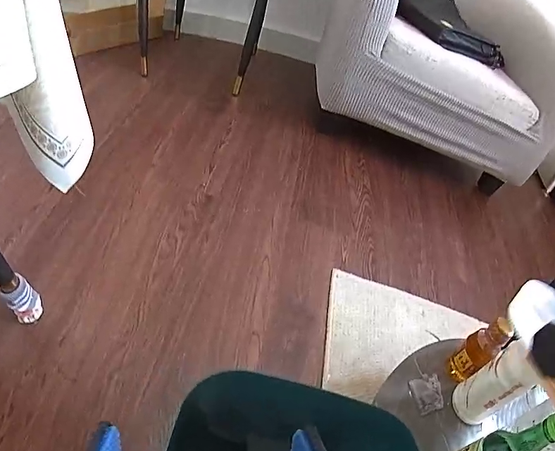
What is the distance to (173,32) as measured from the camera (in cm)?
160.9

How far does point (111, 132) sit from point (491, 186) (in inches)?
44.80

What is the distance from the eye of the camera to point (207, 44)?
1.573m

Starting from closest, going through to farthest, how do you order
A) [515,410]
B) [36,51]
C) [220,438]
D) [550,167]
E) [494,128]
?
[36,51] < [220,438] < [515,410] < [494,128] < [550,167]

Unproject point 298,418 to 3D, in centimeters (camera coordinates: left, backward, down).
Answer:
(-2.4, -38.1, 18.0)

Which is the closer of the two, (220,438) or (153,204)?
(220,438)

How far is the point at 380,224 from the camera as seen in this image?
1013mm

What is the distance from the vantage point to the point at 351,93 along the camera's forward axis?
3.564ft

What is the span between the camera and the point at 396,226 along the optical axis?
102.6cm

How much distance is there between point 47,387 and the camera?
53.5cm

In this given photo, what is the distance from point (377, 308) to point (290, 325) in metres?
0.195

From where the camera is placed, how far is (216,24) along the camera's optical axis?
5.229 feet

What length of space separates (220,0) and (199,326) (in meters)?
1.357

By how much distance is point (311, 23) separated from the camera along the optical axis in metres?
1.551

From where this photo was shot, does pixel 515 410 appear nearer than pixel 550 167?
Yes

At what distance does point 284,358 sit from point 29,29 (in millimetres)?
592

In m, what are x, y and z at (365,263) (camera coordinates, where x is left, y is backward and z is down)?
(-0.185, -0.901, 0.074)

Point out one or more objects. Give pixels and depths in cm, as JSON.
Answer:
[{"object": "grey armchair", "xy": [442, 62], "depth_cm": 99.1}, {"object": "amber bottle", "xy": [481, 351], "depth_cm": 54.1}, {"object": "white bottle", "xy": [491, 393], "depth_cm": 48.8}, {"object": "dark green trash bin", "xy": [386, 442], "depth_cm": 35.8}, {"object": "cream rug", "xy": [379, 323], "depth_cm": 79.5}, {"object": "low round table", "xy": [403, 393], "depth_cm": 54.4}]
